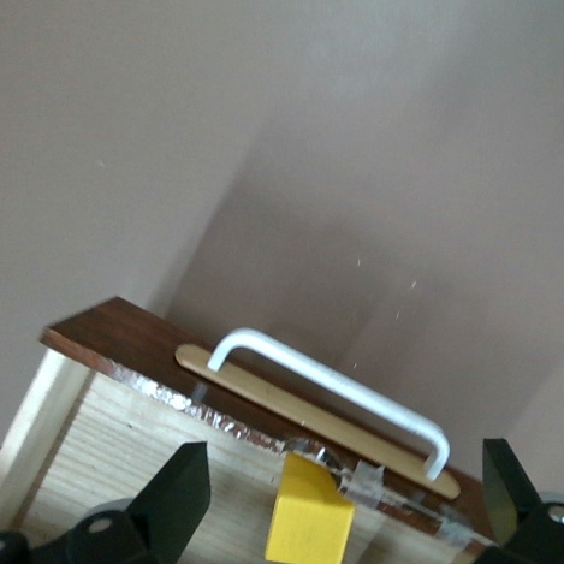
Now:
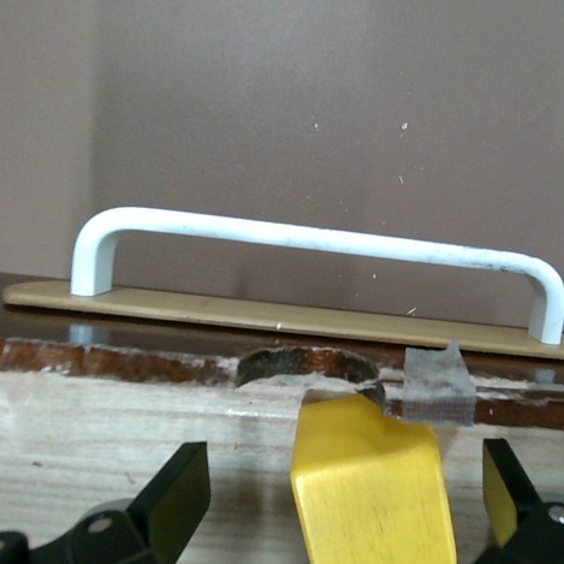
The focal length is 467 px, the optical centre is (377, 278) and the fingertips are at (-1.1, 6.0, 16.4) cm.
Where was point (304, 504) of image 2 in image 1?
[278, 512]
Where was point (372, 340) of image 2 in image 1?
[345, 448]
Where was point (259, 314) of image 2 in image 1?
[295, 411]
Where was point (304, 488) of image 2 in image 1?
[281, 505]
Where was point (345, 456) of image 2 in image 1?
[307, 497]
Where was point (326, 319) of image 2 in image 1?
[327, 424]
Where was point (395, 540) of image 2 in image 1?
[314, 546]
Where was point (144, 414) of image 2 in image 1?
[201, 423]
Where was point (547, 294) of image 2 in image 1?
[438, 453]
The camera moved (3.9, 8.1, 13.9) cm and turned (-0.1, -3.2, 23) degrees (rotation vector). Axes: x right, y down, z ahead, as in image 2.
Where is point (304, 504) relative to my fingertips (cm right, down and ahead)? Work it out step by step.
Match in image 1: (278, 512)
Lens distortion: small
Without the rotation = (278, 512) rotated by (0.1, 3.2, -23) degrees = (402, 525)
Disparity in x = 402 - 304 = 98 px
Pixels from centre = 402 - 377 = 25 px
Depth = (focal length * move right - pixels from centre * move ahead) / disparity = (467 * 3.9 - 25 * 13.9) / 98 = (1821.3 - 347.5) / 98 = 1473.8 / 98 = 15.0 cm
Right of the camera = (x - centre x) * depth / focal length = (304 - 377) * 15.0 / 467 = -2.3 cm
Down from the camera = (y - centre y) * depth / focal length = (504 - 278) * 15.0 / 467 = 7.3 cm
From the fingertips = (right, down, depth) - fingertips = (-2.3, 7.3, 15.0) - (-1.1, 6.0, 16.4) = (-1.2, 1.3, -1.4) cm
Between the fingers? maybe
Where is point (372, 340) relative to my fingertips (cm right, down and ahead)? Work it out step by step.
Match in image 1: (345, 448)
Lens distortion: small
Without the rotation = (345, 448) rotated by (0.1, 3.2, -23) degrees = (439, 441)
Disparity in y = 441 - 340 = 101 px
Pixels from centre = 441 - 278 = 163 px
Depth = (focal length * move down - pixels from centre * move ahead) / disparity = (467 * 8.1 - 163 * 13.9) / 101 = (3782.7 - 2265.7) / 101 = 1517 / 101 = 15.0 cm
Right of the camera = (x - centre x) * depth / focal length = (372 - 377) * 15.0 / 467 = -0.2 cm
Down from the camera = (y - centre y) * depth / focal length = (340 - 278) * 15.0 / 467 = 2.0 cm
From the fingertips = (right, down, depth) - fingertips = (-0.2, 2.0, 15.0) - (-1.1, 6.0, 16.4) = (0.9, -4.0, -1.4) cm
Between the fingers? no
